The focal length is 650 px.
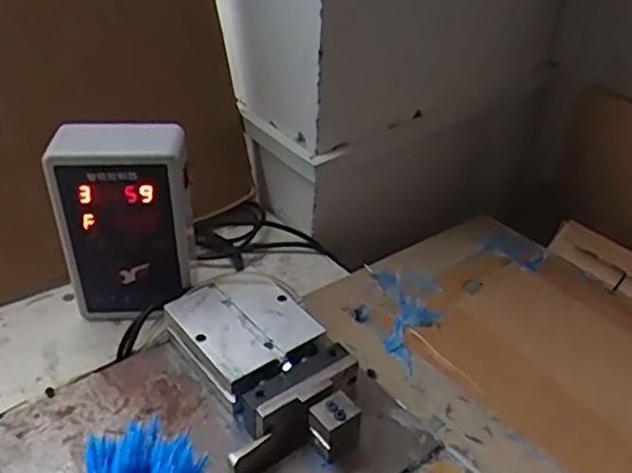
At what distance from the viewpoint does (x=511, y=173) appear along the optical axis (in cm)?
105.2

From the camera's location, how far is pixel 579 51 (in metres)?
0.735

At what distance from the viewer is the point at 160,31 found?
60.6cm

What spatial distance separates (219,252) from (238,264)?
2.8cm

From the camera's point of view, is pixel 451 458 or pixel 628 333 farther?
pixel 628 333

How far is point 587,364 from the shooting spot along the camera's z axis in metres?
0.597

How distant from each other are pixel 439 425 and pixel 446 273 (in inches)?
8.21

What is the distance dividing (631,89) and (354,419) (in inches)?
21.24

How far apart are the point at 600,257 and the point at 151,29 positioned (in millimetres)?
519

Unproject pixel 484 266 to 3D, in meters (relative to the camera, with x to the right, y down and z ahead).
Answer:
(0.188, 0.033, 0.724)

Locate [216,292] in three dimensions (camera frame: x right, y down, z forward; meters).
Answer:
(-0.090, 0.051, 0.584)

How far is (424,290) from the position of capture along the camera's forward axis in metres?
0.664

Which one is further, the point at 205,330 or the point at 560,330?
the point at 560,330

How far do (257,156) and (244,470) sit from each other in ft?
1.246

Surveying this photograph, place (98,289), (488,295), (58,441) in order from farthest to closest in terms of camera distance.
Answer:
1. (488,295)
2. (98,289)
3. (58,441)

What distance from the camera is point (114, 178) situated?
1.745 feet

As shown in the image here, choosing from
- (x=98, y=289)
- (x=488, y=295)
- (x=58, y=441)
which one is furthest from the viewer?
(x=488, y=295)

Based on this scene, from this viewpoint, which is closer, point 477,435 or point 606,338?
point 477,435

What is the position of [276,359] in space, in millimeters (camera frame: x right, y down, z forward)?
(-32, 100, 524)

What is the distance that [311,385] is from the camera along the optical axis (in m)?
0.506

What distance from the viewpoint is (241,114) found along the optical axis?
2.407 feet

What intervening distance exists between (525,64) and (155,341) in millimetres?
588

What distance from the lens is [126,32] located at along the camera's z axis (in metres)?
0.616
